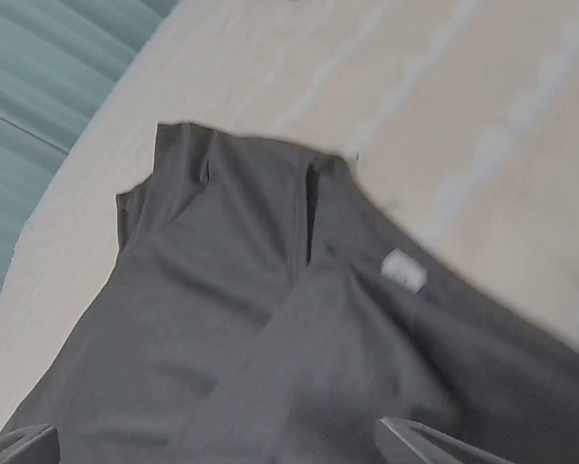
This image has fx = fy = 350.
Taking depth into account, the surface at <311, 157> and the surface at <90, 27> are 60.7 inches apart.
Taking depth into account, the surface at <292, 441> and the surface at <86, 162> are 35.1 inches apart.
Between the surface at <262, 327> and the surface at <310, 193>, the distance is 3.2 inches.
Of the surface at <292, 441> and the surface at <262, 327>, the camera is farther from the surface at <262, 327>.
